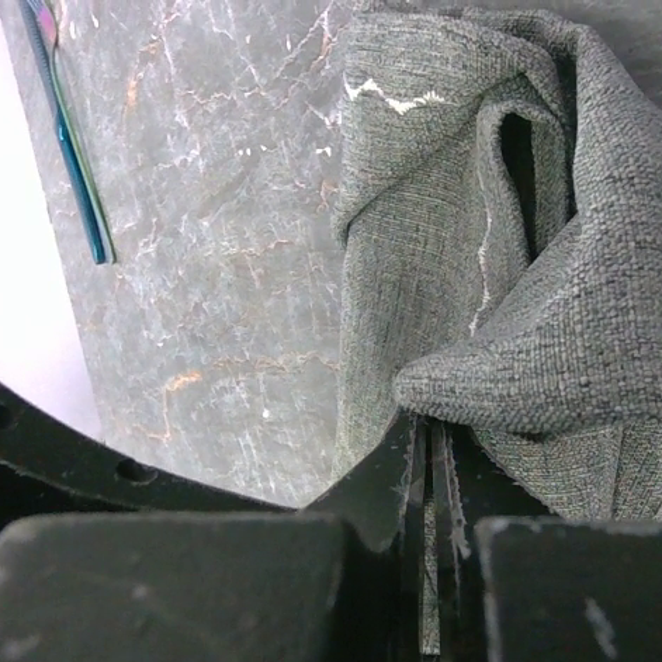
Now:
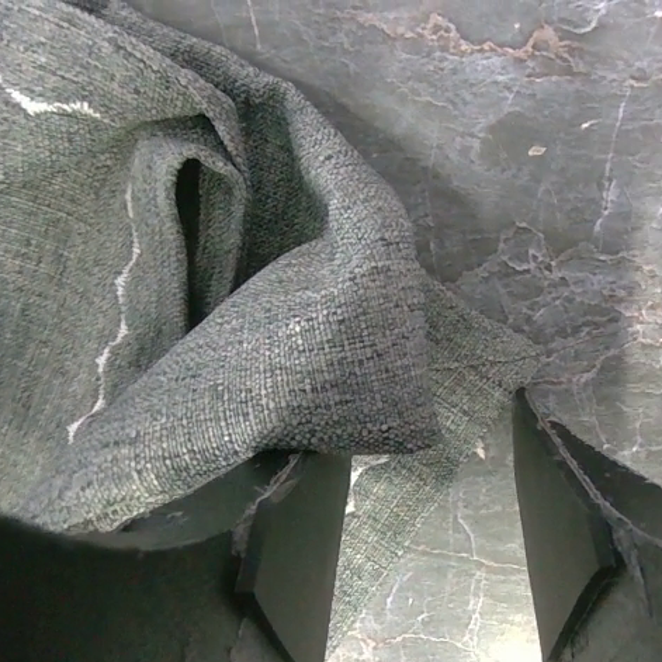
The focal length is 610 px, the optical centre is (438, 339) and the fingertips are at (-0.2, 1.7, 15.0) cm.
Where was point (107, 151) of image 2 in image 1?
[463, 135]
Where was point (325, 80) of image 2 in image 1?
[650, 7]
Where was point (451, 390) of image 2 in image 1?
out of view
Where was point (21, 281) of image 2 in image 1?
[415, 262]
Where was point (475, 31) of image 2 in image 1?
out of view
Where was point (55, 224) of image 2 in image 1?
[434, 210]
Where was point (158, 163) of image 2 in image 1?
[486, 127]
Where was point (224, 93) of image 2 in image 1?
[539, 46]
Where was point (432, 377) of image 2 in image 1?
out of view
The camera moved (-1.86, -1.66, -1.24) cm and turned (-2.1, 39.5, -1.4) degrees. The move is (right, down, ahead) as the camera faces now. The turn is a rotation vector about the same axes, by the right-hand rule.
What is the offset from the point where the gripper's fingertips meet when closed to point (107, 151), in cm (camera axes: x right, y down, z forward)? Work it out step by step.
Match in image 1: (463, 135)
Lens distortion: small
Without the rotation = (463, 135) rotated by (2.1, -39.5, 1.4) degrees = (-20, 48)
Disparity in x = -20 - 107 = -127 px
Pixels from centre = -20 - 438 = -458 px
Depth = (focal length * move right - pixels from centre * move ahead) / disparity = (610 * (-1.86) - (-458) * (-1.24)) / (-127) = (-1134.6 - 567.92) / (-127) = -1702.52 / (-127) = 13.4 cm
Right of the camera = (x - centre x) * depth / focal length = (107 - 438) * 13.4 / 610 = -7.3 cm
Down from the camera = (y - centre y) * depth / focal length = (151 - 339) * 13.4 / 610 = -4.1 cm
From the fingertips = (right, down, depth) - fingertips = (-7.3, -4.1, 13.4) - (-0.2, 1.7, 15.0) = (-7.1, -5.8, -1.6) cm
Between the fingers? no
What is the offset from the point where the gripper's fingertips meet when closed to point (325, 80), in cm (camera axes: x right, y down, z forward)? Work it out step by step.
Match in image 1: (650, 7)
Lens distortion: small
Without the rotation = (650, 7) rotated by (2.1, -39.5, 1.4) degrees = (221, -24)
Disparity in x = 221 - 325 = -104 px
Pixels from centre = 221 - 438 = -217 px
Depth = (focal length * move right - pixels from centre * move ahead) / disparity = (610 * (-1.86) - (-217) * (-1.24)) / (-104) = (-1134.6 - 269.08) / (-104) = -1403.68 / (-104) = 13.5 cm
Right of the camera = (x - centre x) * depth / focal length = (325 - 438) * 13.5 / 610 = -2.5 cm
Down from the camera = (y - centre y) * depth / focal length = (80 - 339) * 13.5 / 610 = -5.7 cm
From the fingertips = (right, down, depth) - fingertips = (-2.5, -5.7, 13.5) - (-0.2, 1.7, 15.0) = (-2.3, -7.4, -1.5) cm
Between the fingers? no
